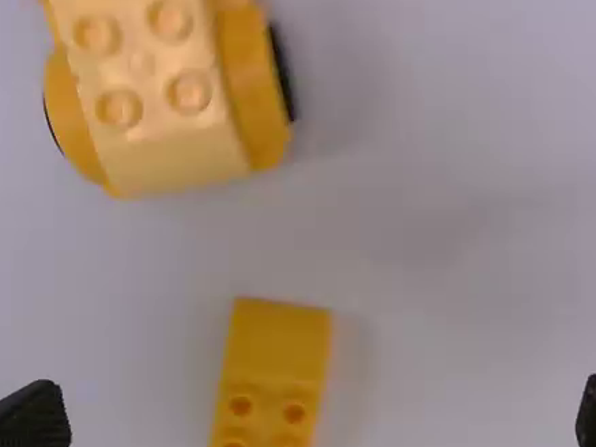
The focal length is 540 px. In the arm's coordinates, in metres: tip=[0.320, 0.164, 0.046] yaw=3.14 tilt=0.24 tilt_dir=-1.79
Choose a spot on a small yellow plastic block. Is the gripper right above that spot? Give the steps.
Small yellow plastic block: pixel (275, 370)
Spot straight below the gripper: (307, 262)
Error right in the picture ≈ -0.011 m
Error up in the picture ≈ -0.028 m
Picture right, in the arm's axes = (cos(yaw), sin(yaw)) = (cos(3.14), sin(3.14)) = (-1.000, 0.002)
Picture up, in the arm's axes = (-sin(yaw), cos(yaw)) = (-0.002, -1.000)
Move = error right × picture right + error up × picture up = -0.011 × (-1.000, 0.002) + (-0.028) × (-0.002, -1.000) = (0.011, 0.028) m
Target = tip + move = (0.320, 0.164) + (0.011, 0.028) = (0.331, 0.192) m
Distance to move = √(0.011² + 0.028²) = 0.030 m
Lined up (within 0.02 m)? 0.030 ≥ 0.02, so no
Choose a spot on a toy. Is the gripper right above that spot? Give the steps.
Toy: pixel (166, 83)
Spot straight below the gripper: (307, 262)
Error right in the picture ≈ -0.032 m
Error up in the picture ≈ 0.057 m
Picture right, in the arm's axes = (cos(yaw), sin(yaw)) = (cos(3.14), sin(3.14)) = (-1.000, 0.002)
Picture up, in the arm's axes = (-sin(yaw), cos(yaw)) = (-0.002, -1.000)
Move = error right × picture right + error up × picture up = -0.032 × (-1.000, 0.002) + 0.057 × (-0.002, -1.000) = (0.032, -0.057) m
Target = tip + move = (0.320, 0.164) + (0.032, -0.057) = (0.352, 0.107) m
Distance to move = √(0.032² + (-0.057)²) = 0.065 m
Lined up (within 0.02 m)? 0.065 ≥ 0.02, so no
